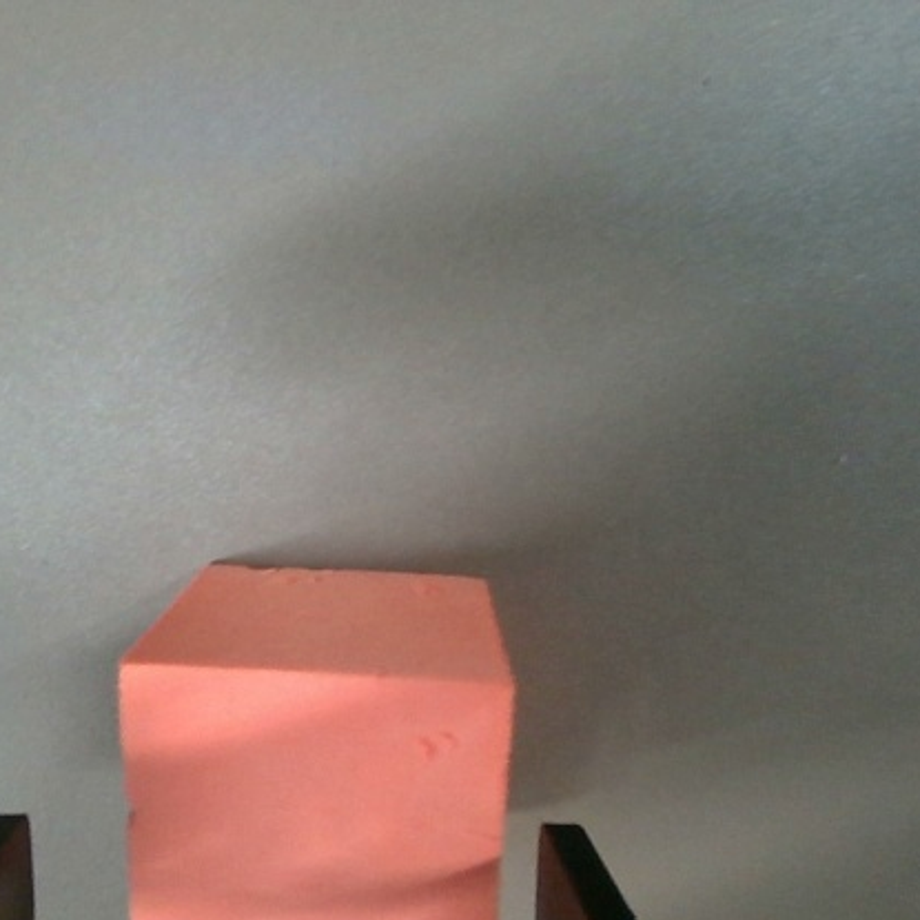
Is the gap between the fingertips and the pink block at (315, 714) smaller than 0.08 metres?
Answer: yes
